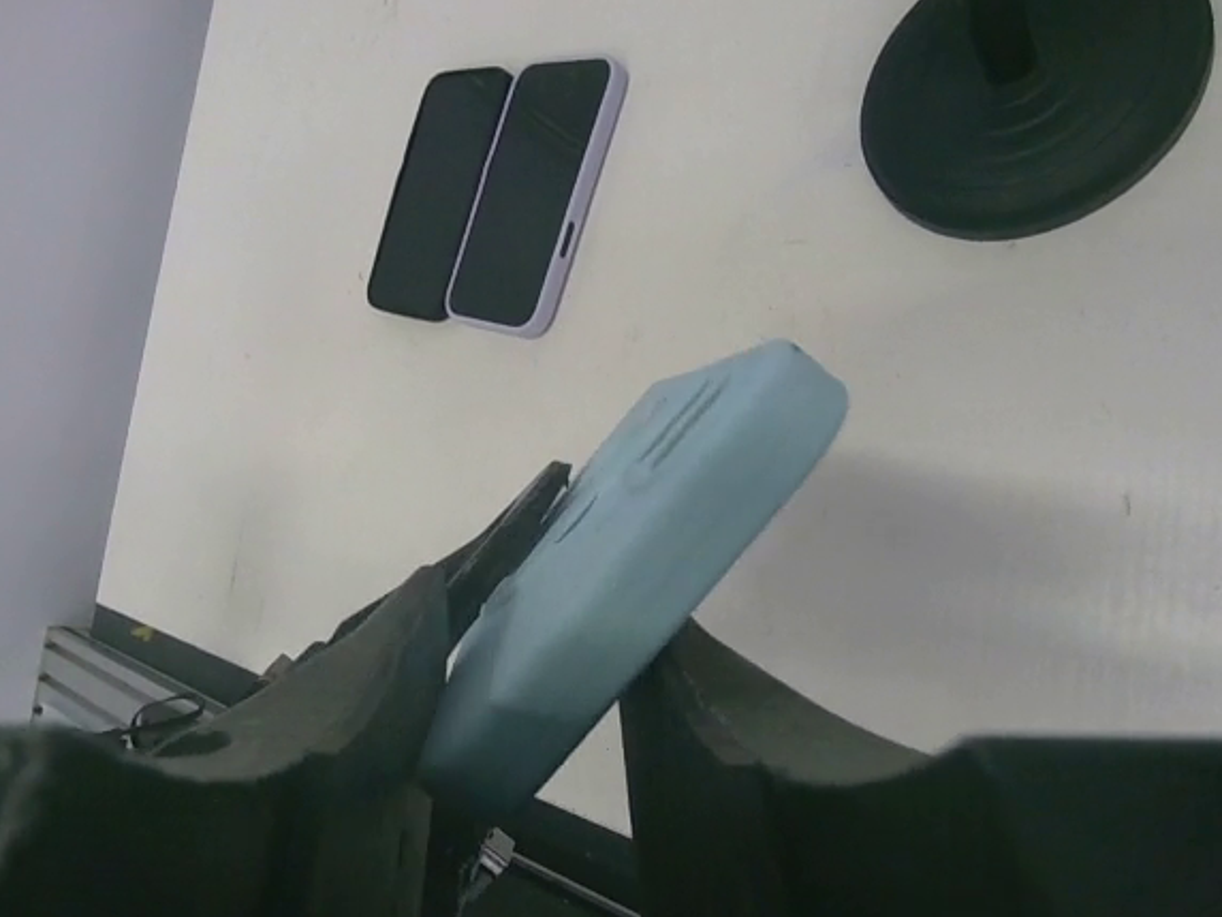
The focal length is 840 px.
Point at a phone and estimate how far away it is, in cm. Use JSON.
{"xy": [560, 116], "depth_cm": 43.7}
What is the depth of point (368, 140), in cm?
56.5
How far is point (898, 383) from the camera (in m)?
0.321
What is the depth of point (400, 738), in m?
0.099
